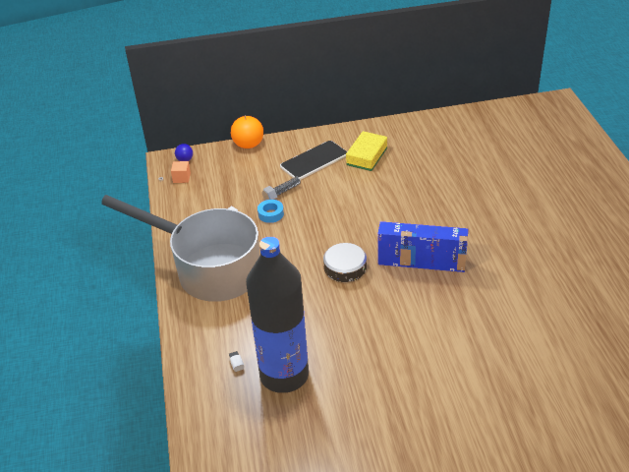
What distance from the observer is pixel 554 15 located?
403.6cm

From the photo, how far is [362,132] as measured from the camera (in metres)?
1.987

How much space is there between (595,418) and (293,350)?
0.511 meters

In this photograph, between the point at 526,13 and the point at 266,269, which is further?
the point at 526,13

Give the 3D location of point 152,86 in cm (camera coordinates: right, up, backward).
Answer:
(-40.6, 37.7, -213.4)

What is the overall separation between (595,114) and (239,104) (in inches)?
70.28

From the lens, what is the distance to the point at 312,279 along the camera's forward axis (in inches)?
66.01

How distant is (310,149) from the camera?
1.987 metres

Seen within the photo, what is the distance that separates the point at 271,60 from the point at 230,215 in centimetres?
60.2

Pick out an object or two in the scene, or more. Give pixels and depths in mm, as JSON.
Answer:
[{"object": "sponge", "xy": [367, 150], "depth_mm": 1931}]

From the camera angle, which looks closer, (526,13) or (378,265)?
(378,265)

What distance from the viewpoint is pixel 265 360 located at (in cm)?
142.5

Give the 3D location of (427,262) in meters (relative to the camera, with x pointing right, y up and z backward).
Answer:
(0.221, -0.051, -1.670)

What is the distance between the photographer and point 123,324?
2679mm

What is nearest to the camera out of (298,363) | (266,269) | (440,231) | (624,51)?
(266,269)

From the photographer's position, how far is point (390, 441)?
138.9cm

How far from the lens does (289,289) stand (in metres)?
1.322

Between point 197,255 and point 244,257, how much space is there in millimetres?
178
